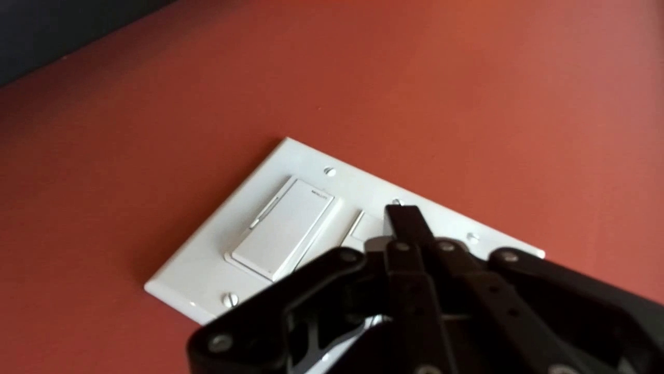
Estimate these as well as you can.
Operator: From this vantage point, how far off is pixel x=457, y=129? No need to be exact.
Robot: 27 cm
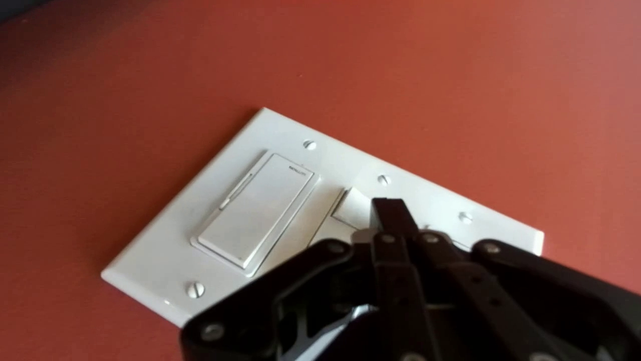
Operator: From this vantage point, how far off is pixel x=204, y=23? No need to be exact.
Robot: 26 cm
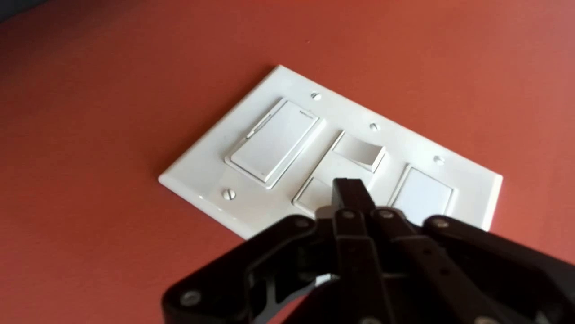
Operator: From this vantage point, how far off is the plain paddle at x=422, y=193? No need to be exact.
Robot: 19 cm
